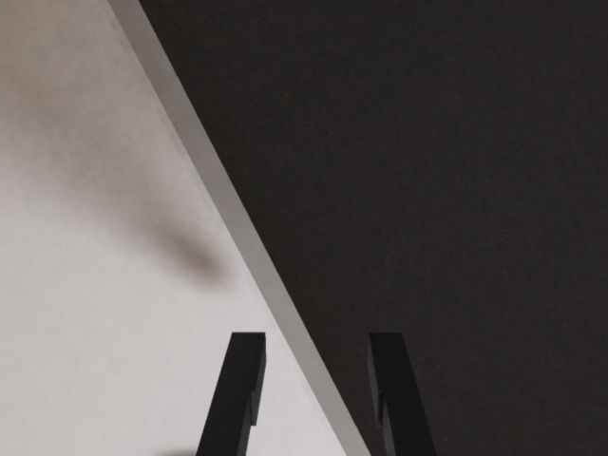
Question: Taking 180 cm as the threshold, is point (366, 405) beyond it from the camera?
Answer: No.

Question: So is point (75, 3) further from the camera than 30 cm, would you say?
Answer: No.

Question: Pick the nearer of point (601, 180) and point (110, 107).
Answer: Point (110, 107).

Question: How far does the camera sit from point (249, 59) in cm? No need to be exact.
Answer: 79 cm.

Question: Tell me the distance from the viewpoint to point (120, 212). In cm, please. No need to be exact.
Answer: 19 cm.

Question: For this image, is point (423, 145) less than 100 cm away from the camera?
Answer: Yes.

